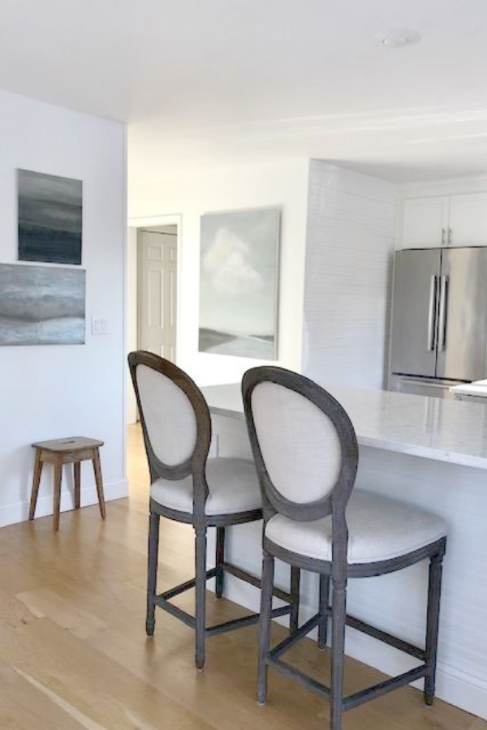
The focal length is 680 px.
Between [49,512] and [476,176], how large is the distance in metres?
4.14

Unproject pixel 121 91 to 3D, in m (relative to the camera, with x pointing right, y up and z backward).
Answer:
(-0.65, 1.46, -3.61)

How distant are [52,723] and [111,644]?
1.64 feet

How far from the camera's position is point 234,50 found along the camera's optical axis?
2.98m

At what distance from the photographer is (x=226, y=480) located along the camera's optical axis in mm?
2521

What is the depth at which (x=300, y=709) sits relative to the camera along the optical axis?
87.6 inches

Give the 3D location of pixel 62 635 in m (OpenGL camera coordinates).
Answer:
(-0.72, -1.07, -2.68)

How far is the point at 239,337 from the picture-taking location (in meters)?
5.61

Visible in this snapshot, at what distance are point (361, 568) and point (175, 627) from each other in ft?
3.68

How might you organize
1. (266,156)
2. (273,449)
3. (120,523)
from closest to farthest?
(273,449) → (120,523) → (266,156)

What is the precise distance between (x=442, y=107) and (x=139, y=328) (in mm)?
4263

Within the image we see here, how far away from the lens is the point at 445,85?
11.0 ft

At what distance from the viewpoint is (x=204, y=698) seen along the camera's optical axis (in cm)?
227

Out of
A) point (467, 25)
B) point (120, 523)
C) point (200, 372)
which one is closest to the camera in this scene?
point (467, 25)

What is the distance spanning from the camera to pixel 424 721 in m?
2.16

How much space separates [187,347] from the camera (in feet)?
20.0

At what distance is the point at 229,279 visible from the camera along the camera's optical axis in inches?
222

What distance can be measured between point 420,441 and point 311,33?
1.79m

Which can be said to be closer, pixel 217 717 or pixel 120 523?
pixel 217 717

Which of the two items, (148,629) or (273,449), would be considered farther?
(148,629)

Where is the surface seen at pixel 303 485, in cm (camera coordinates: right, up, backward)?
(18, -35, -199)

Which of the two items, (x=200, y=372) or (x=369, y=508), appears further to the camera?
(x=200, y=372)

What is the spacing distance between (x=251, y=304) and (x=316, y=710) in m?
3.65
